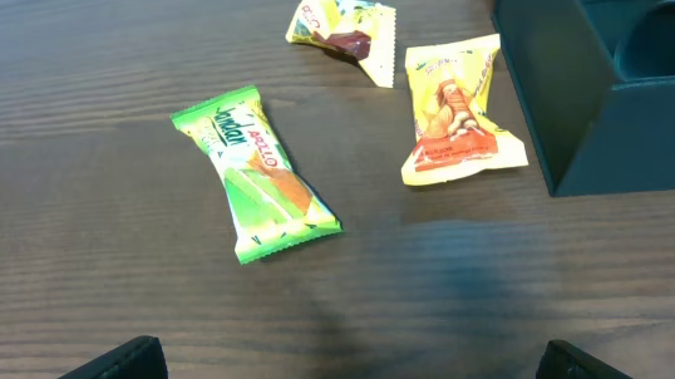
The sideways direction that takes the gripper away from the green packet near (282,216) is right.
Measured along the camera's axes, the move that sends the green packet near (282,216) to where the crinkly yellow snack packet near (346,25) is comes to 1.3 inches right, 5.4 inches up and 3.0 inches forward.
